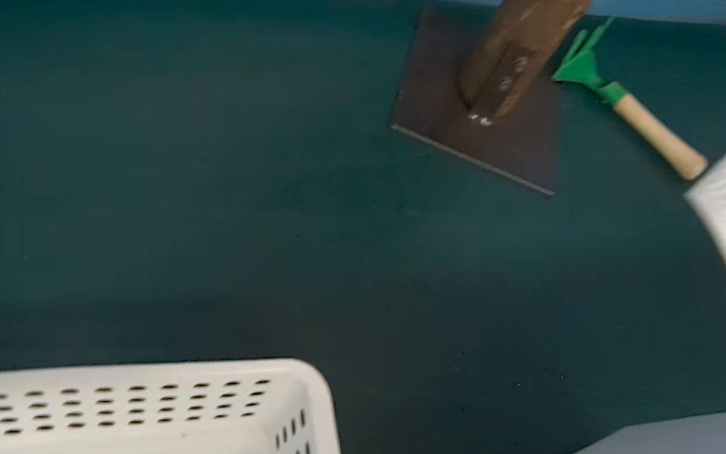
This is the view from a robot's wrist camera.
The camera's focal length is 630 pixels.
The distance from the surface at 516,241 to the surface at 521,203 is 3 centimetres.
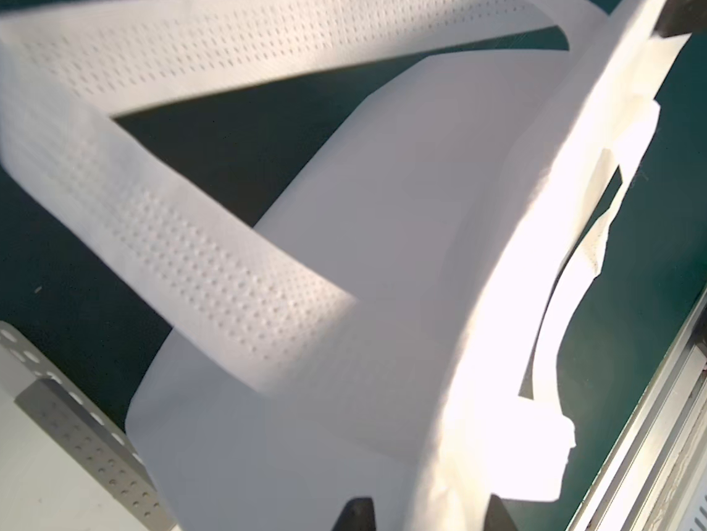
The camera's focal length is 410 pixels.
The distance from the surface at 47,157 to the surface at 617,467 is 41 centimetres.
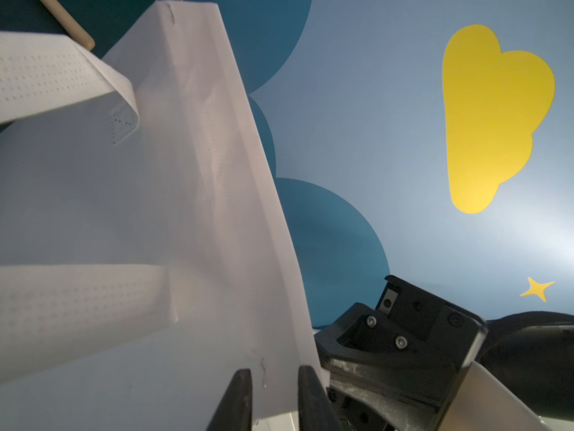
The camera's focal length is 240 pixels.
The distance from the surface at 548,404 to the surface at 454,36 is 57 centimetres.
